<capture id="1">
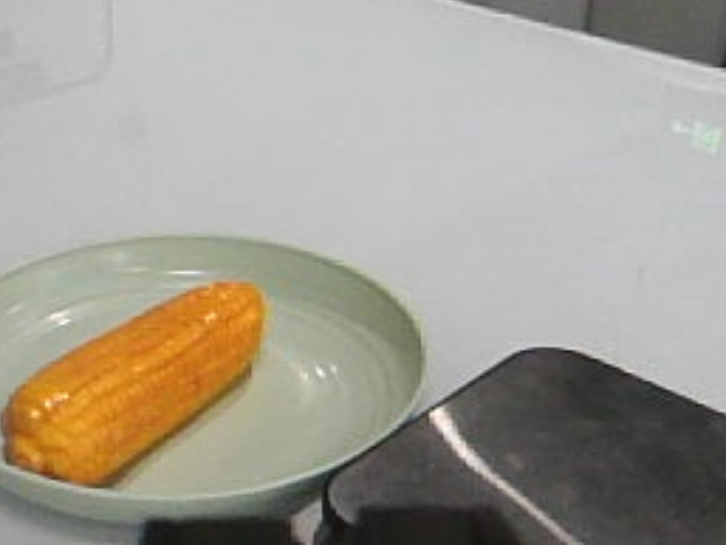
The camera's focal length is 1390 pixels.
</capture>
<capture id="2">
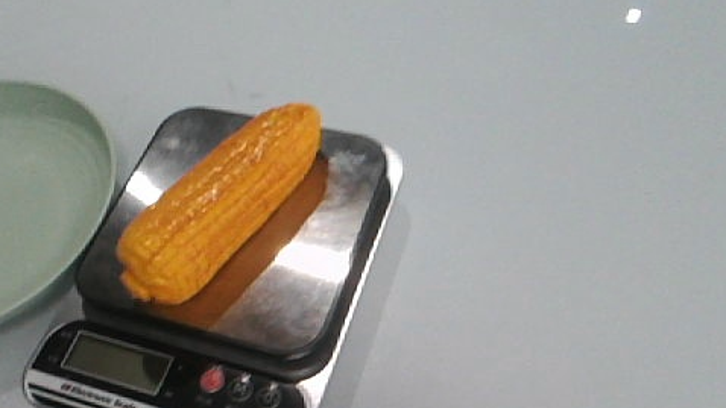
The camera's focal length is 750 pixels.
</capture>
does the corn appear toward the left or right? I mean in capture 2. Left
